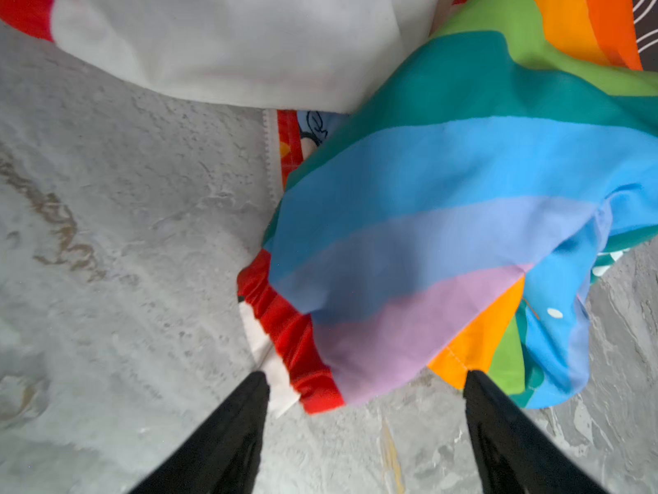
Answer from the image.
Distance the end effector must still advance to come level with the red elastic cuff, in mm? 29 millimetres
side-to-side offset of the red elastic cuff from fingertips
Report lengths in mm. Left 32 millimetres
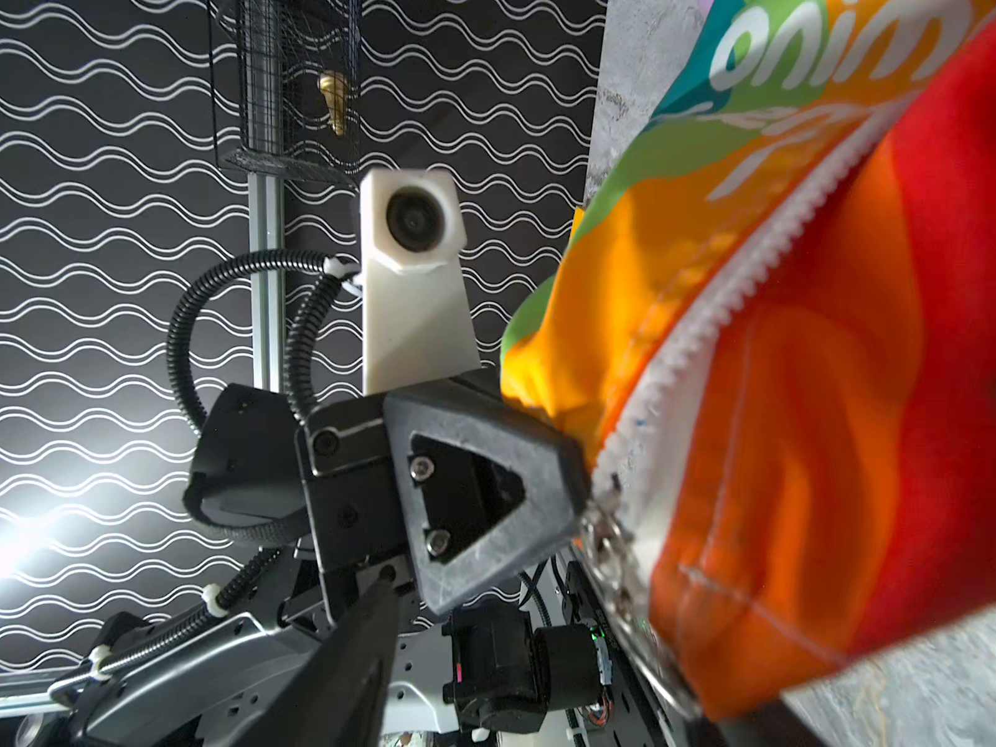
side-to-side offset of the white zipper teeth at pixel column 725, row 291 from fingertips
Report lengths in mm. Right 34 millimetres
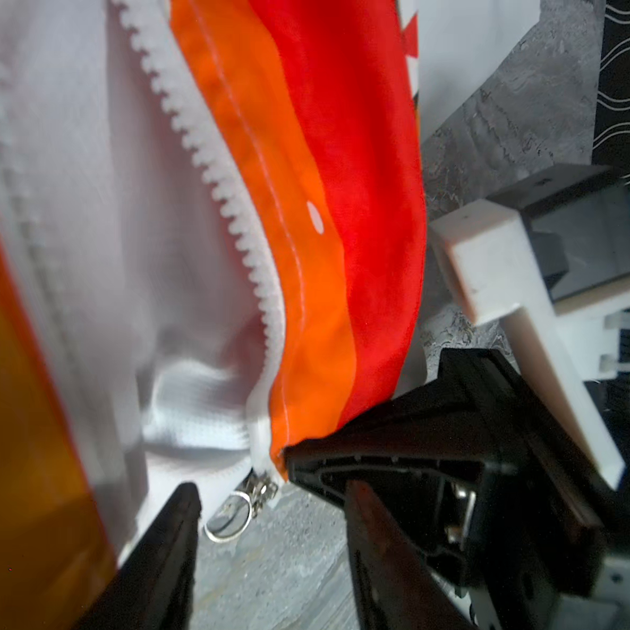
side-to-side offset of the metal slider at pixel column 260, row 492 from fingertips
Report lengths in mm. Left 6 millimetres
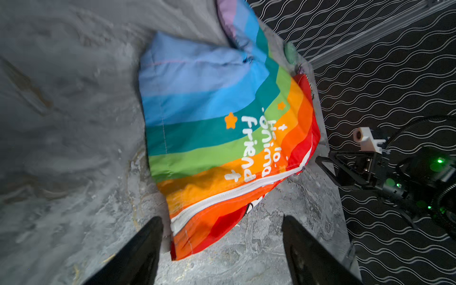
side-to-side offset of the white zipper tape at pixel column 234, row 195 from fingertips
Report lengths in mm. Right 16 millimetres
